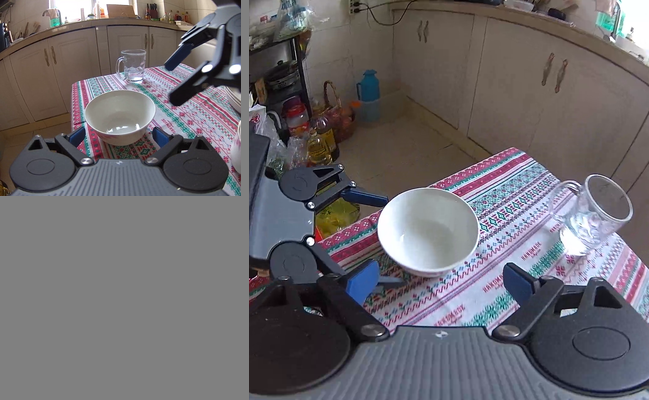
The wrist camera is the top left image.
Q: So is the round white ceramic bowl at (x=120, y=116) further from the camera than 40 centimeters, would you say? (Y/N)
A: N
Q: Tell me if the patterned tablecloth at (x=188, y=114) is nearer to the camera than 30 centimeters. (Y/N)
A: Y
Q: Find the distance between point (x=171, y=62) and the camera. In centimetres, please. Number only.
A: 15.7
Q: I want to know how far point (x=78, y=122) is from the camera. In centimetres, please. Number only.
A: 22.1
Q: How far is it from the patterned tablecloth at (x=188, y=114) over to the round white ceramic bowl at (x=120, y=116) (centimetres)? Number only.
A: 15.1
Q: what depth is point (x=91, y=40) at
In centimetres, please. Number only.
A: 73.6
